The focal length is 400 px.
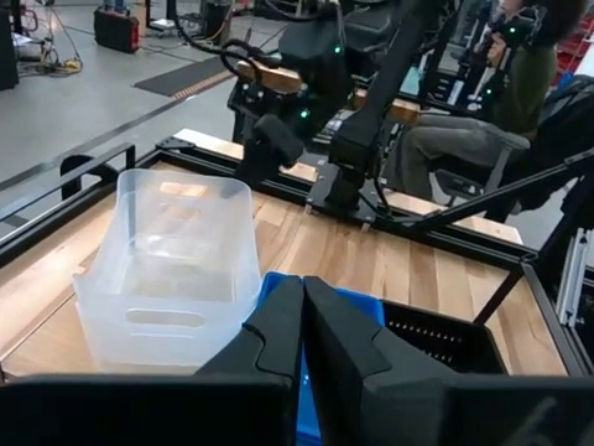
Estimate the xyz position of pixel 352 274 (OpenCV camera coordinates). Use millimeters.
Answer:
(80, 76, 601)

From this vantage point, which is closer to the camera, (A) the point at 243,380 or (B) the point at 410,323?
(A) the point at 243,380

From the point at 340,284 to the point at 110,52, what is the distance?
4662mm

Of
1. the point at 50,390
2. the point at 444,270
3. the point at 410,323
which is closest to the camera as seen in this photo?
the point at 50,390

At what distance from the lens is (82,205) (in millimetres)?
579

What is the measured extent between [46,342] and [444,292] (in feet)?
1.710

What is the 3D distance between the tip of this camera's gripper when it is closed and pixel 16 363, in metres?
0.333

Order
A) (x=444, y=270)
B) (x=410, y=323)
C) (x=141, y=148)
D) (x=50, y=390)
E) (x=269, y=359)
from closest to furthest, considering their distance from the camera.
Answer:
(x=50, y=390)
(x=269, y=359)
(x=410, y=323)
(x=444, y=270)
(x=141, y=148)

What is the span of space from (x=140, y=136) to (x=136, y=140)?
7.7 cm

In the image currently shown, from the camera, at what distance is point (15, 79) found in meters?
2.976

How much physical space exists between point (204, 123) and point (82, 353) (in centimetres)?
301.7

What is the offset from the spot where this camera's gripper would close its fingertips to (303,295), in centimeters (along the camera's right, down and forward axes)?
(-0.1, -0.3, -1.8)

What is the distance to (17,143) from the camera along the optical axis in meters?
2.350

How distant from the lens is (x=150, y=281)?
43.9 centimetres

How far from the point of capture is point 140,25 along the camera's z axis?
464.6 centimetres

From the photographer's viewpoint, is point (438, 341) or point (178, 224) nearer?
point (438, 341)

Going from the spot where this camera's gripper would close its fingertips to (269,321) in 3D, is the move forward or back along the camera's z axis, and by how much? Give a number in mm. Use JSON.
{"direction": "back", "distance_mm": 34}

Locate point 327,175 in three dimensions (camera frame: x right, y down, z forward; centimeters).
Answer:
(5.8, -9.3, 79.4)

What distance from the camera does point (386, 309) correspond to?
388 mm

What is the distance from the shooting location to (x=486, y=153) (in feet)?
5.399

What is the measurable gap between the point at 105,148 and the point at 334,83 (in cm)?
243.5

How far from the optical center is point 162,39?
5.042 m

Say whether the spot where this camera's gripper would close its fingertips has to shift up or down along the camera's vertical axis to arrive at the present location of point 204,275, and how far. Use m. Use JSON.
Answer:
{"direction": "down", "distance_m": 0.042}

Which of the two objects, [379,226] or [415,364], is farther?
[379,226]

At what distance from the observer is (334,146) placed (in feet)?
2.229

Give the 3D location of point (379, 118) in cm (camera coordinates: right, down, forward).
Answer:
(12.5, -16.0, 62.5)

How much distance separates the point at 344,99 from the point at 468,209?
0.318 m
